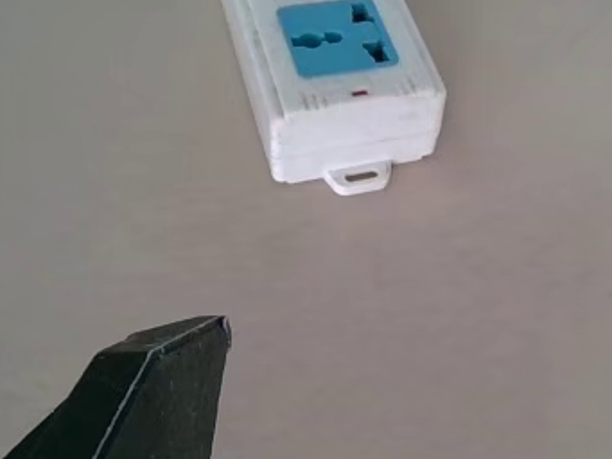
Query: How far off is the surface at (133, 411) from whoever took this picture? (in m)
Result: The surface at (133, 411) appears at a camera distance of 0.071 m.
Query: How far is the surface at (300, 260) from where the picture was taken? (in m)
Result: Looking through the camera, the surface at (300, 260) is about 0.245 m away.
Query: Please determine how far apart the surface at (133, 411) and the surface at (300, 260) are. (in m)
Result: From the surface at (133, 411) to the surface at (300, 260) it is 0.174 m.
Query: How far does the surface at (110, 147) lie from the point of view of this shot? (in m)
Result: The surface at (110, 147) has a depth from the camera of 0.268 m.
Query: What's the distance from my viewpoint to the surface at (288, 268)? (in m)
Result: The distance between the camera and the surface at (288, 268) comes out to 0.243 m.
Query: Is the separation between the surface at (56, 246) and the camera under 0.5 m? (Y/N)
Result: Y
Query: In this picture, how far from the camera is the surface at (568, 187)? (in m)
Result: From the viewpoint of this photo, the surface at (568, 187) is 0.269 m away.
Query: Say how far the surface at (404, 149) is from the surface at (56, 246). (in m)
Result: Measured point to point, the surface at (404, 149) and the surface at (56, 246) are 0.122 m apart.
